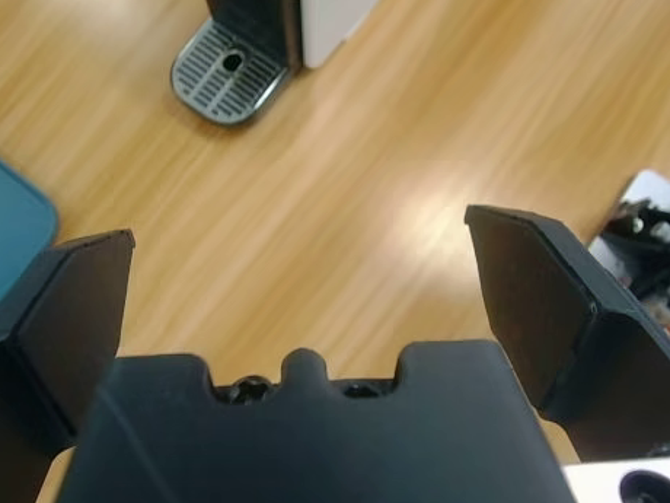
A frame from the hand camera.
I want to know how far point 433,172 is from the camera. Report lengths in inches. No need to be exact.
15

Need the farther of point 647,44 and point 592,382 from the camera.
point 647,44

please estimate depth for point 660,388
Report lengths in inches. No need to be exact.
3

How far back from the lens is point 294,159 in inches? No need to be exact.
15

How far off is point 192,260 from whoever took this picture in inches? No need to be exact.
14

From the camera, how far is point 567,200 in inches? No need to be exact.
15

